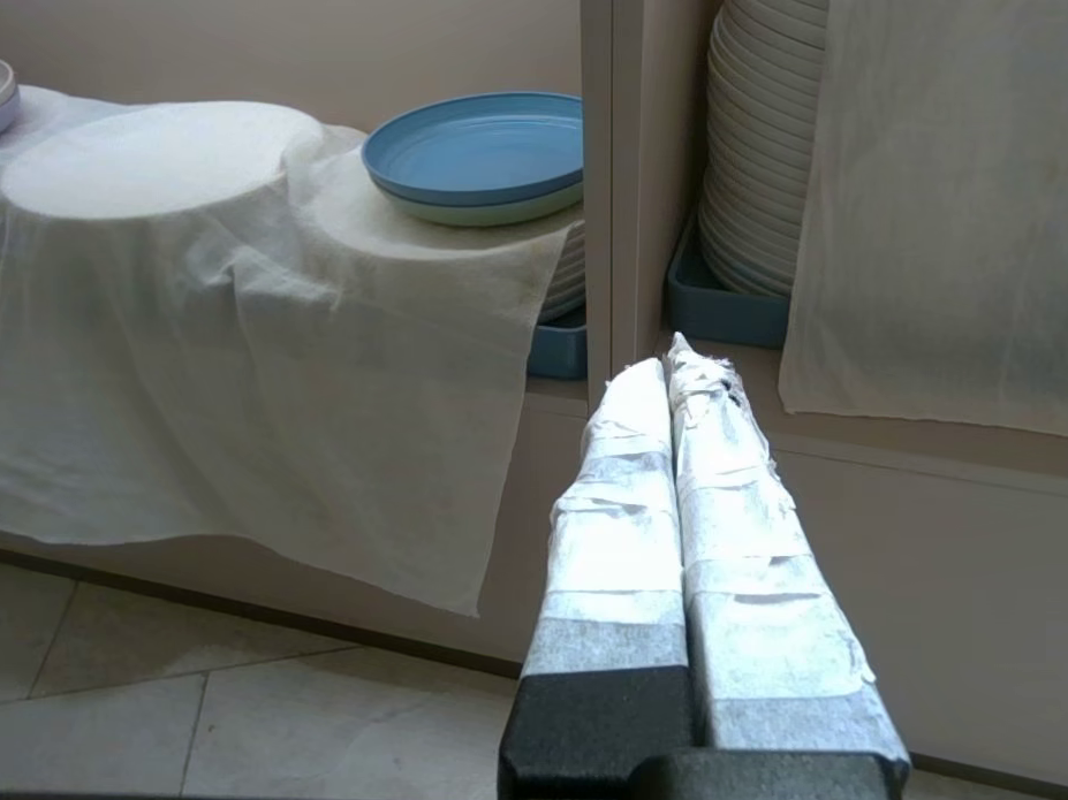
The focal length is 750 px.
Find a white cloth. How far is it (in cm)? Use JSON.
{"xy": [196, 349], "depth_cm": 53.5}
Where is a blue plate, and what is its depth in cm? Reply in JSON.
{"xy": [478, 151], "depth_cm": 58.0}
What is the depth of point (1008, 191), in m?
0.418
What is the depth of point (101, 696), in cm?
76.6
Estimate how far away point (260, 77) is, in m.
0.744
